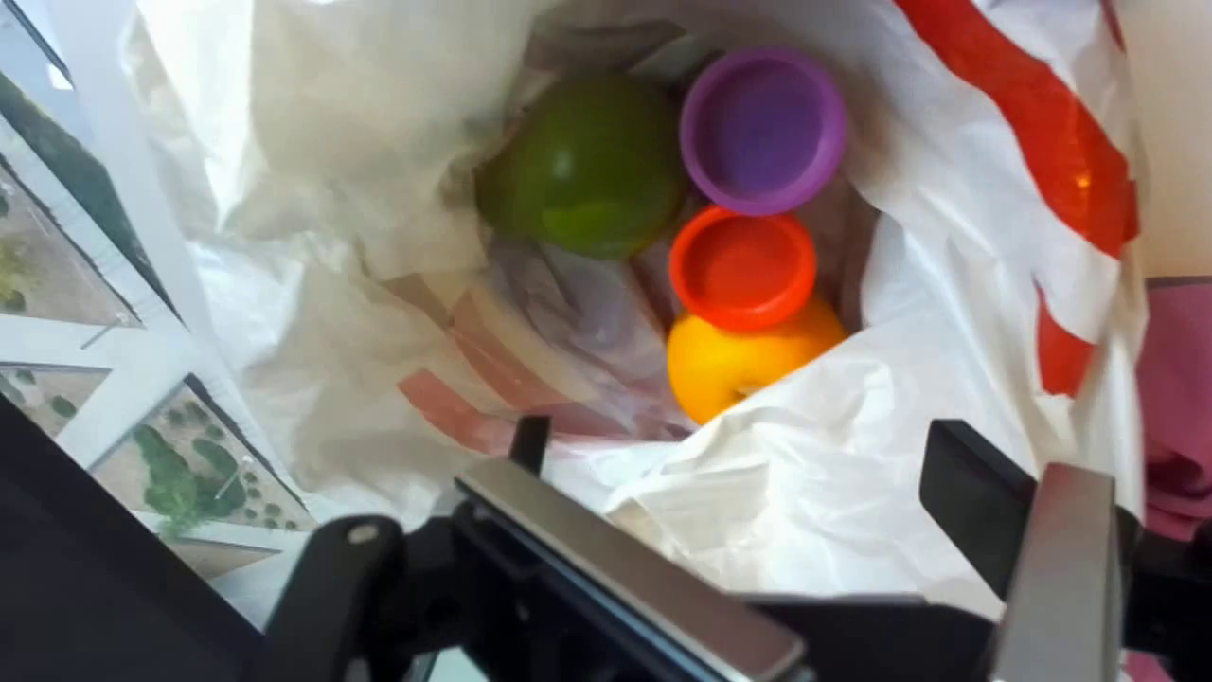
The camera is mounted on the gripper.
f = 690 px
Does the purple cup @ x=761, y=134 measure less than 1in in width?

No.

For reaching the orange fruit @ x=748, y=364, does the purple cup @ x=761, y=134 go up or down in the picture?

Down.

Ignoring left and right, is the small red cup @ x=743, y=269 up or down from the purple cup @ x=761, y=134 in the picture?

Down.

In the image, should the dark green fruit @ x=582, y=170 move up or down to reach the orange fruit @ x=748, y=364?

Down.

